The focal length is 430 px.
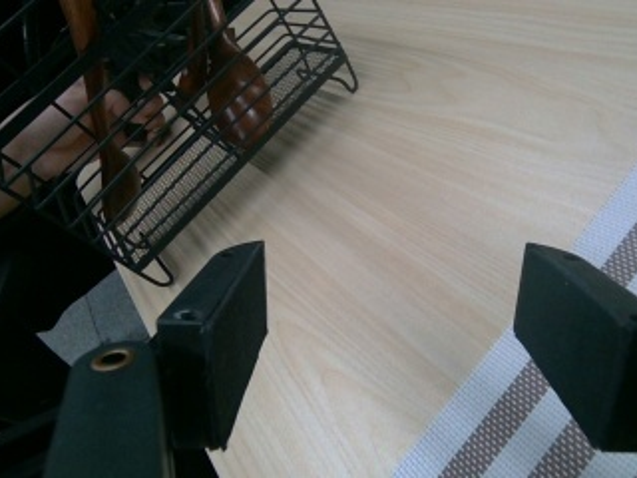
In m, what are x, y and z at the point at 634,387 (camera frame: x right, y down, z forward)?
(0.050, 0.023, 0.064)

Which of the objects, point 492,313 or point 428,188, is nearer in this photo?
point 492,313

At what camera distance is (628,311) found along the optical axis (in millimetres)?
66

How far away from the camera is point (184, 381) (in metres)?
0.070

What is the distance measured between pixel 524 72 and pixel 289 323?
0.195m

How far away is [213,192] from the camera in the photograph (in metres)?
0.283

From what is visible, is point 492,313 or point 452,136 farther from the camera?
point 452,136

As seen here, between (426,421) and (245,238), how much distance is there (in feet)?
0.554

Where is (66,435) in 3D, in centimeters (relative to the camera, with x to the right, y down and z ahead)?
(-3.0, 2.3, 5.3)

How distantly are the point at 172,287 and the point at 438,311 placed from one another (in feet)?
0.622

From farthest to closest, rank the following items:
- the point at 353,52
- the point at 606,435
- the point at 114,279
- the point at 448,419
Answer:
1. the point at 114,279
2. the point at 353,52
3. the point at 448,419
4. the point at 606,435

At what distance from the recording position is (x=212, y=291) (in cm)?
7.9

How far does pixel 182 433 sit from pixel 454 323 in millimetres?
138

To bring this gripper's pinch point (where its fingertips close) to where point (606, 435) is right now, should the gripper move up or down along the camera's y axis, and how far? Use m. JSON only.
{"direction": "down", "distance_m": 0.024}

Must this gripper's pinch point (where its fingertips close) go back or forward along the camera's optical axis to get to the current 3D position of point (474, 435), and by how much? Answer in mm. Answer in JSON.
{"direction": "forward", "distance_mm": 45}

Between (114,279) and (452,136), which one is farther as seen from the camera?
(114,279)

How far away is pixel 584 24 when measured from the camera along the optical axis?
0.238m

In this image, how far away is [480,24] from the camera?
28.6 centimetres

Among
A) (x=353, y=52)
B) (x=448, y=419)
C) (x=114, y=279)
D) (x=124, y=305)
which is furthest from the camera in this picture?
(x=114, y=279)

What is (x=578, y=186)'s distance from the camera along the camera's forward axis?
18.8 cm

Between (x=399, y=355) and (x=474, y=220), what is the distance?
0.247ft

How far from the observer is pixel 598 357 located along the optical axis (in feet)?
0.227

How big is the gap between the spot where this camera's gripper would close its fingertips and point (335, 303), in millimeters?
115

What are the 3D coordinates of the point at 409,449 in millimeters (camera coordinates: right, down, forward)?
(36, 82, 166)

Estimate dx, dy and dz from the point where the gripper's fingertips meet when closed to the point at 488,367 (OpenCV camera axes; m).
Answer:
(0.051, 0.042, 0.055)

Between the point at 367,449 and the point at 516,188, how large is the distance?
0.452 ft

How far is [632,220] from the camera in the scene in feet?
0.549
